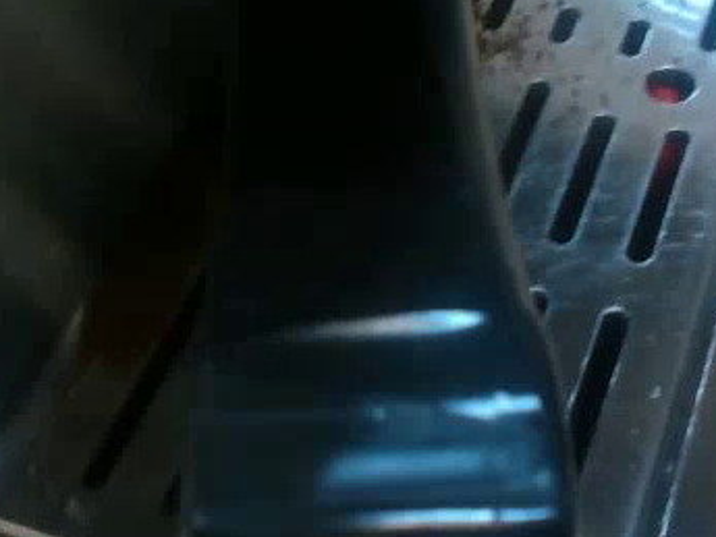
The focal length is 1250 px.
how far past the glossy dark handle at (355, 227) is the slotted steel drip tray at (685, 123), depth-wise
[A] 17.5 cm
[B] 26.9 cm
A
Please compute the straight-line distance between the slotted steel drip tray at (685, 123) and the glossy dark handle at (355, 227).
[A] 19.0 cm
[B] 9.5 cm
A
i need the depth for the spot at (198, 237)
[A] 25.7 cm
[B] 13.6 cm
A
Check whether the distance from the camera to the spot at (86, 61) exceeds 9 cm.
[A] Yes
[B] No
A
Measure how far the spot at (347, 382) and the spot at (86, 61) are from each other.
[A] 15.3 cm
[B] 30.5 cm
A
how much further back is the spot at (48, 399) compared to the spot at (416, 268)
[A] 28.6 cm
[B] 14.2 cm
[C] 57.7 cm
B
